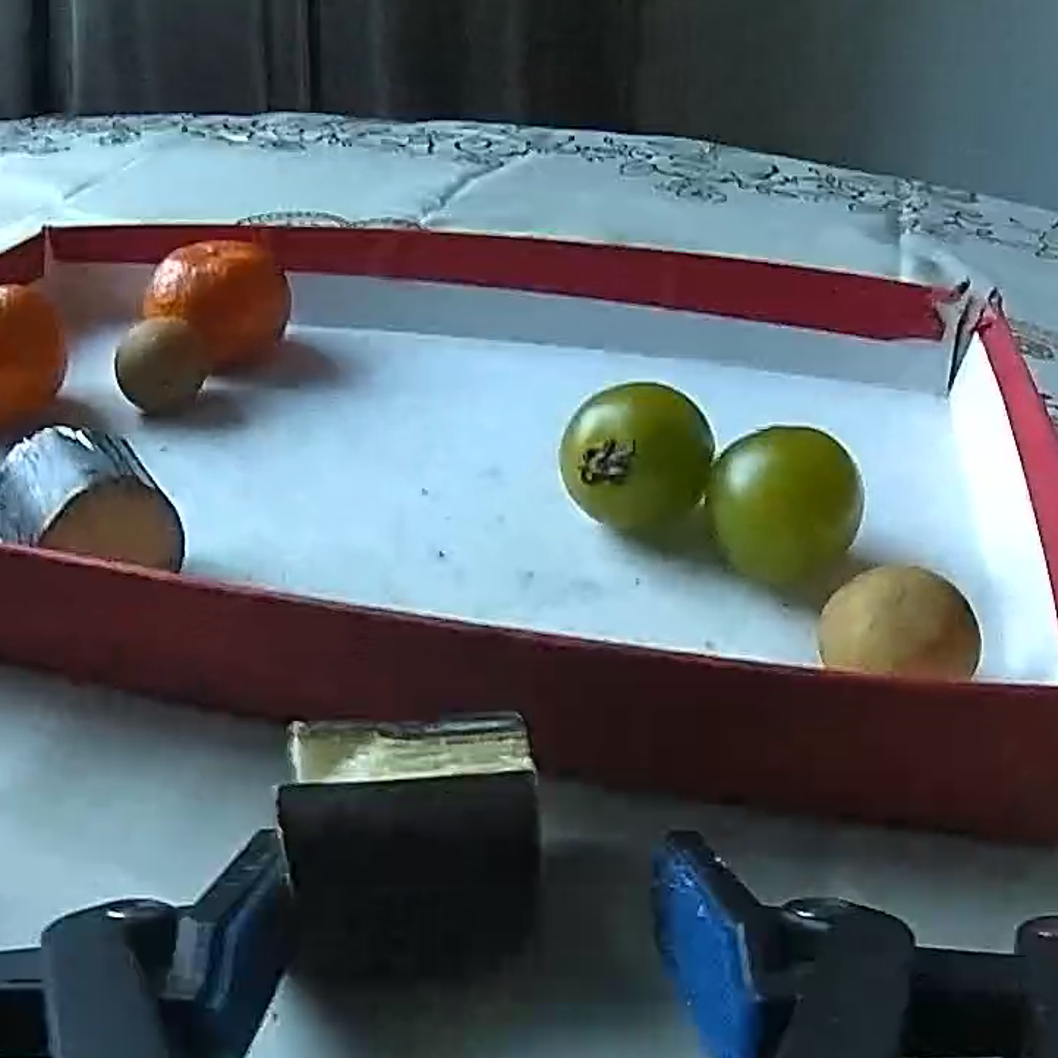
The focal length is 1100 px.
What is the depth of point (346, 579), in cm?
23.8
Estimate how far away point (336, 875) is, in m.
0.13
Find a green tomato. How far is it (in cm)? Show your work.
Pixel: (636, 449)
Edge pixels: (560, 458), (712, 458)
Size in the image = 712 − 560 = 152 px
Physical size ≈ 3.4 cm
Distance = focal length × physical size / size in the image = 1100 × 3.4 / 152 = 24.6 cm
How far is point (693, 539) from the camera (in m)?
0.25
